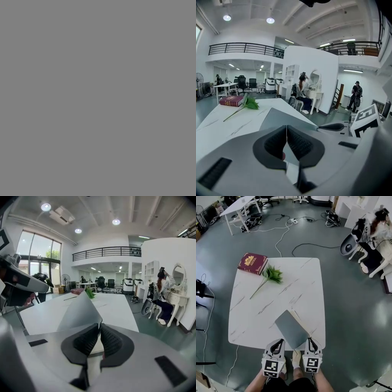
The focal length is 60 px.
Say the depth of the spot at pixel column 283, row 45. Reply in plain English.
Looking through the camera, the spot at pixel column 283, row 45 is about 477 cm away.
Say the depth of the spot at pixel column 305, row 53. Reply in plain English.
Looking through the camera, the spot at pixel column 305, row 53 is about 246 cm away.
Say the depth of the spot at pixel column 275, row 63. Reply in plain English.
Looking through the camera, the spot at pixel column 275, row 63 is about 425 cm away.
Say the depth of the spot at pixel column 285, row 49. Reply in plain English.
Looking through the camera, the spot at pixel column 285, row 49 is about 389 cm away.
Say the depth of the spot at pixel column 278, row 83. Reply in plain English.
Looking through the camera, the spot at pixel column 278, row 83 is about 391 cm away.
